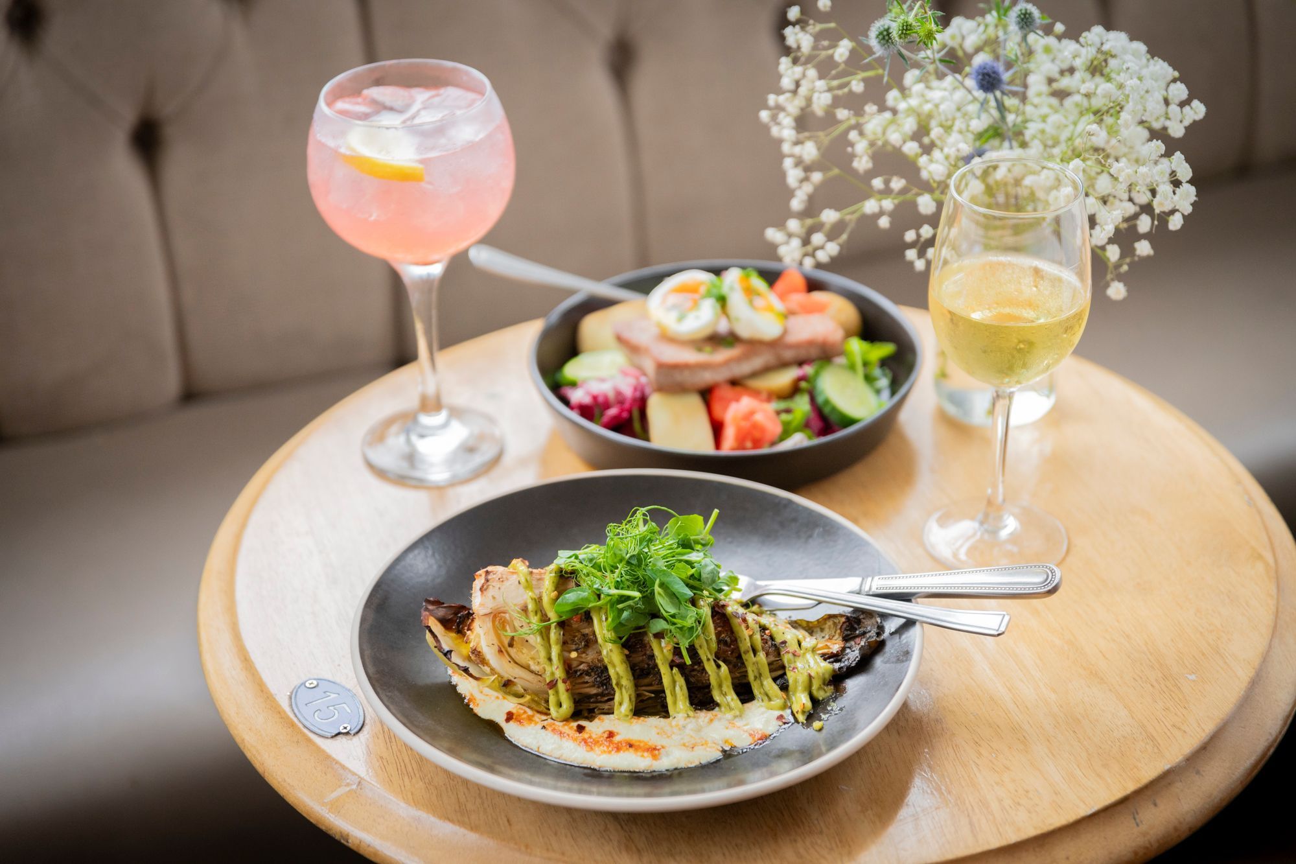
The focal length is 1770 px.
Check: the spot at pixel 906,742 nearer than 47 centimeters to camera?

no

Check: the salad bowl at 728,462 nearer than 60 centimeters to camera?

no

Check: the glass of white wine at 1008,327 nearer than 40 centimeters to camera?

no

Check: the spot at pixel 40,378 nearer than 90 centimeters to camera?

no

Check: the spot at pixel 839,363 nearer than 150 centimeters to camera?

yes

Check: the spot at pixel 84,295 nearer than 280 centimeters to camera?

yes

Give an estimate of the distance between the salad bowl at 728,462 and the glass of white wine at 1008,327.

19.0 centimeters

